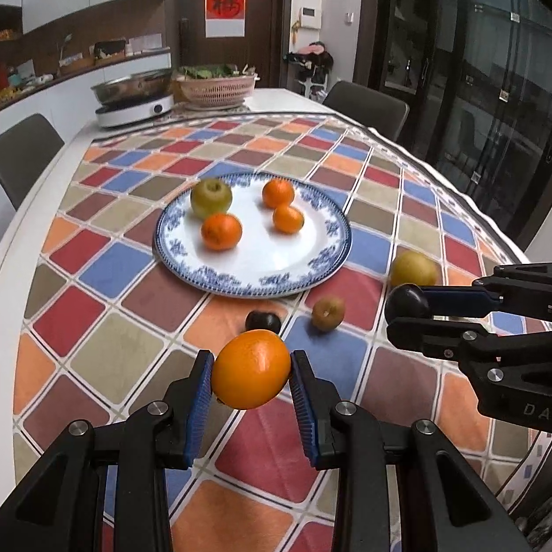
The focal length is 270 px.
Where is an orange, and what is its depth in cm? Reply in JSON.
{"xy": [252, 369], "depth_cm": 10.2}
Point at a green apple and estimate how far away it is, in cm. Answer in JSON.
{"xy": [211, 198], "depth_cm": 27.7}
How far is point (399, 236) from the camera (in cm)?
30.6
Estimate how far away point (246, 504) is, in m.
0.135
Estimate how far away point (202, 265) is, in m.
0.253
